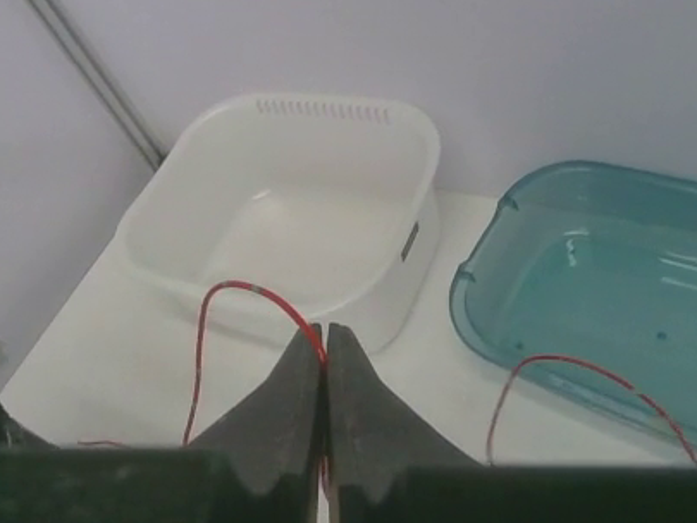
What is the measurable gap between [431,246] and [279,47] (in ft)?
0.94

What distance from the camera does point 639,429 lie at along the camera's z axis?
0.62 m

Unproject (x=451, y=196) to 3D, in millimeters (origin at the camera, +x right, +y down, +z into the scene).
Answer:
(131, -82, 850)

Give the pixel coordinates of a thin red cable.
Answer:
(267, 295)

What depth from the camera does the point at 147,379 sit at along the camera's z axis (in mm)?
820

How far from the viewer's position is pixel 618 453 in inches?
24.23

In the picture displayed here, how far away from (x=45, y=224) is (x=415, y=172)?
56.2 cm

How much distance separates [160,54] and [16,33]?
0.632ft

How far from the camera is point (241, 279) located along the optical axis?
0.87 m

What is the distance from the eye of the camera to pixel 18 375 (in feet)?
2.91

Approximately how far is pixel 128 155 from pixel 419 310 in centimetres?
58.7

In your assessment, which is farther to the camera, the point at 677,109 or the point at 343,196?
the point at 343,196

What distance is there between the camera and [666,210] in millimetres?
696

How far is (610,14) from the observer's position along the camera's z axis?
1.858 feet

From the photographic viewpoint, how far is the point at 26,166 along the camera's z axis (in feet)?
3.04

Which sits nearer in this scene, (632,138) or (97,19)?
(632,138)

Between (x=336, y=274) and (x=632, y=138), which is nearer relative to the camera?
(x=632, y=138)

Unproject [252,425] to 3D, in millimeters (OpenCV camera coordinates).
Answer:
(-13, 22, 89)
